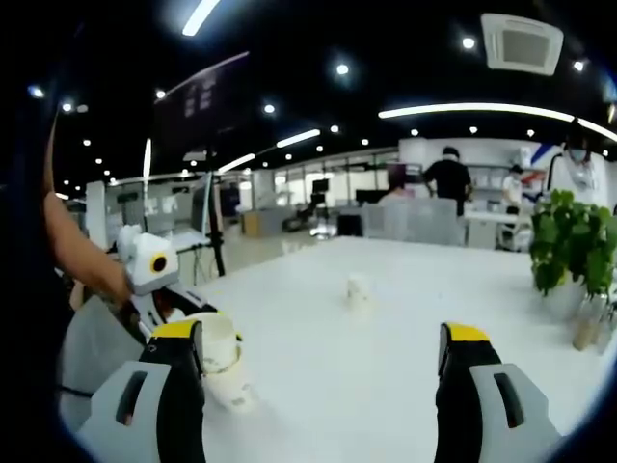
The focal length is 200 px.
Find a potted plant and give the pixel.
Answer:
(572, 253)

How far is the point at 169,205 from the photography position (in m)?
4.989

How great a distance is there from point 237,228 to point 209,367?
608.7 centimetres

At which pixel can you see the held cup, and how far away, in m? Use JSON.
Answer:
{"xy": [224, 347], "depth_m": 0.170}

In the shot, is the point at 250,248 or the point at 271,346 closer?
the point at 271,346

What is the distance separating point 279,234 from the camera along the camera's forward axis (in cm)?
570.5

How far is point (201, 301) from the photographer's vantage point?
24.0 centimetres

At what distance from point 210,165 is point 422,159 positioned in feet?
16.474

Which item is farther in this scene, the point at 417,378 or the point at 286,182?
the point at 286,182

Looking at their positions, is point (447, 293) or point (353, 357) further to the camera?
point (447, 293)

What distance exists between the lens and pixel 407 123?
399.6cm

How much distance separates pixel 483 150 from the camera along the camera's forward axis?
3.302 m

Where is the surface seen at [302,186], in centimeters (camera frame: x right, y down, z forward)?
(-47.0, -142.9, 591.7)

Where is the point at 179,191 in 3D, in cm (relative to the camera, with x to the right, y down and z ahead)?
(-428.7, -135.2, 518.9)

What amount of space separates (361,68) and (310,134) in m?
2.355

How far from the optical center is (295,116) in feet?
11.961

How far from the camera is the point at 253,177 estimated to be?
562.9 centimetres

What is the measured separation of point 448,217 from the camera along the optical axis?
95.2 cm

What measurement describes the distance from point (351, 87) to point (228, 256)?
3981 millimetres
